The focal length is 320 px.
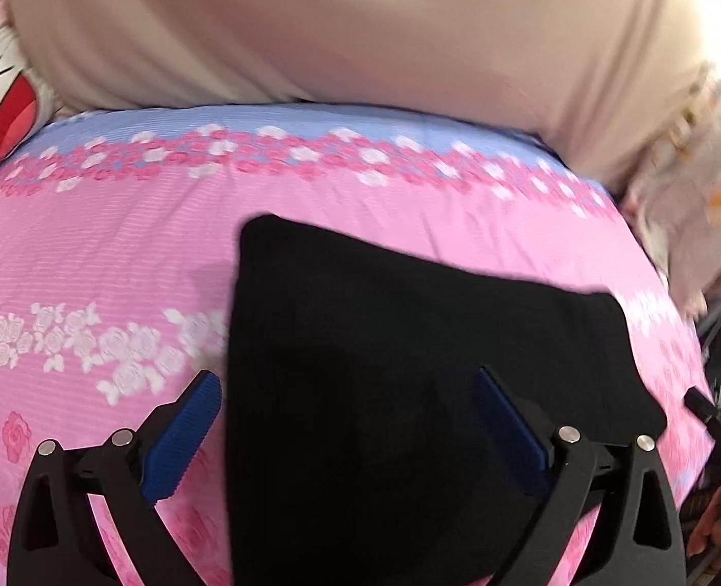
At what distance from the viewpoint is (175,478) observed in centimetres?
6.5

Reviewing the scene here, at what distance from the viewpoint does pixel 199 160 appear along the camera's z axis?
0.303 meters

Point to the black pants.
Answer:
(397, 407)

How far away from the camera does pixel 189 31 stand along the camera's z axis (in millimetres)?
258

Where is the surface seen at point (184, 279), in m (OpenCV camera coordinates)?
(-0.131, -0.009, 0.209)

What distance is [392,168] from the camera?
1.193 ft

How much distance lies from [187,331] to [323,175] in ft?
0.724

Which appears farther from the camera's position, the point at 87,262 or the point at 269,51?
the point at 269,51

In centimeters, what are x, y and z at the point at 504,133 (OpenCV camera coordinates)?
(28.4, -30.4, 50.8)

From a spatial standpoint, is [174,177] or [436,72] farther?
[436,72]

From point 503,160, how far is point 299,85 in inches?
13.57

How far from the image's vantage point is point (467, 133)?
47.3cm

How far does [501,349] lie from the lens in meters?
0.178

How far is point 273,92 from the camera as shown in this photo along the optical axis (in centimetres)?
38.8

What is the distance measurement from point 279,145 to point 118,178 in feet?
0.665

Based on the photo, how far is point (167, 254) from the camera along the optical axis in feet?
0.720

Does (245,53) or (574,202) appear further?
(574,202)

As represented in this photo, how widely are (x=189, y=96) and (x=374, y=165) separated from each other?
31.5 centimetres
